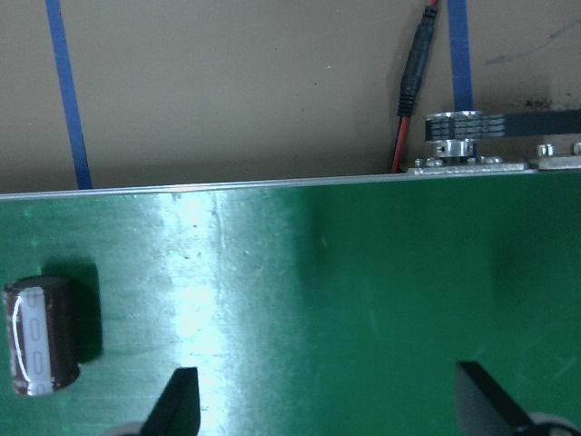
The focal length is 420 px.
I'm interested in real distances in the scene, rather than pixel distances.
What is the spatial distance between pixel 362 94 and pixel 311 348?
0.478 feet

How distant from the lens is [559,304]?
18.4 cm

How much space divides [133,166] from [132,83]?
0.053 metres

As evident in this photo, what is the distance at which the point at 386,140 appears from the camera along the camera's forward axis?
0.248m

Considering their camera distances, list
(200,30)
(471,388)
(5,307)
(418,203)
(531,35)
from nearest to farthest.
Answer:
(471,388) < (418,203) < (5,307) < (531,35) < (200,30)

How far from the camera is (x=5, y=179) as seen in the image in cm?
28.8

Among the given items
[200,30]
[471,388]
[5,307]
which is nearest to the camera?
[471,388]

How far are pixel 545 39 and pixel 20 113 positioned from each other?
32.6cm

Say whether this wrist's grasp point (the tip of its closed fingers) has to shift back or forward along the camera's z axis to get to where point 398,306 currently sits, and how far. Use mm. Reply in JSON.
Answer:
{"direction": "forward", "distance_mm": 35}

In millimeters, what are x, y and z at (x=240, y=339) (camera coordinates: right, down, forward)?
(-28, 62, 209)

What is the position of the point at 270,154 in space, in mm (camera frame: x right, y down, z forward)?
(-15, -37, 260)

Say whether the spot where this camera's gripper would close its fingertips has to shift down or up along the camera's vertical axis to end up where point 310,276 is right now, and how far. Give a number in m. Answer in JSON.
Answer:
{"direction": "up", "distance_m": 0.031}

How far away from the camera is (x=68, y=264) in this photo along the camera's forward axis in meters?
0.218

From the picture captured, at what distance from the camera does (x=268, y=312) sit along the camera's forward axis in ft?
0.673

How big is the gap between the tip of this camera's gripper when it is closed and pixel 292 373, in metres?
0.053

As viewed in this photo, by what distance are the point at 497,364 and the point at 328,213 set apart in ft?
0.341

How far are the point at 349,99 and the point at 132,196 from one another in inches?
5.25

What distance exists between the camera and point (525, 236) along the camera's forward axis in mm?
182

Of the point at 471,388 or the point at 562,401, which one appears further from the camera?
the point at 562,401

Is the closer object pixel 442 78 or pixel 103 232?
pixel 103 232

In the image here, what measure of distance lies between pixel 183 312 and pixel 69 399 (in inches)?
3.39

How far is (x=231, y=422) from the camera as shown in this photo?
8.47 inches

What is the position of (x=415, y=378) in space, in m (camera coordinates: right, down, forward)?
(0.056, 0.077, 0.198)

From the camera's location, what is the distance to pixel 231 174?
26.5 centimetres

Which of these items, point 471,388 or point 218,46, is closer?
point 471,388

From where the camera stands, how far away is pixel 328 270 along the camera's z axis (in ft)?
0.648

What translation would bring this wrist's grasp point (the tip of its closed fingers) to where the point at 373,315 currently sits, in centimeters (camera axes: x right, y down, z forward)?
(2.6, -1.3, 3.8)
